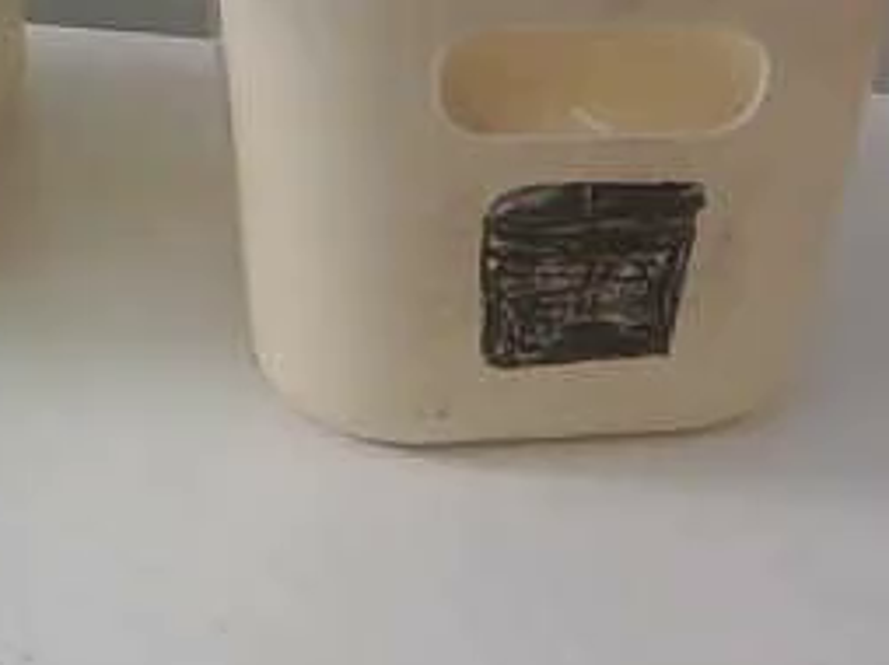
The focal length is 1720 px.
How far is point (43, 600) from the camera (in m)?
0.422
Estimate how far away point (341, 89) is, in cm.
39.6
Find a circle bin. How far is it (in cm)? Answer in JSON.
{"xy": [551, 89], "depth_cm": 58.8}
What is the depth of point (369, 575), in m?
0.435
